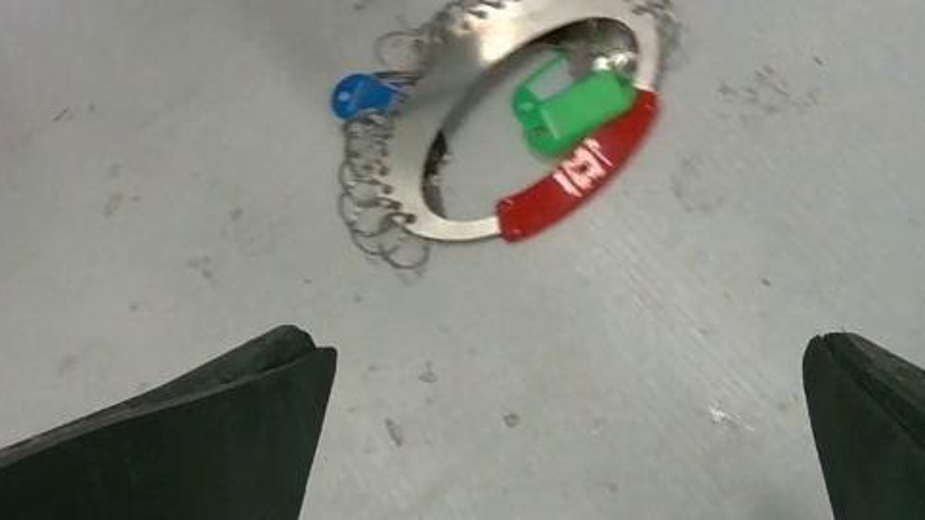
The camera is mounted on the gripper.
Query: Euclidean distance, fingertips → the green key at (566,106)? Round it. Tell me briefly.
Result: roughly 8 inches
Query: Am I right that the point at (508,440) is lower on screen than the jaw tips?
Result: Yes.
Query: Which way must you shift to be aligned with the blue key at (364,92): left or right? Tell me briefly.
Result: My answer: left.
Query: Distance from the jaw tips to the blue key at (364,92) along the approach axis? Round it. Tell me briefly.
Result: Still 8 inches.
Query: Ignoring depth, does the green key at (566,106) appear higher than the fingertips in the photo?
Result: Yes.
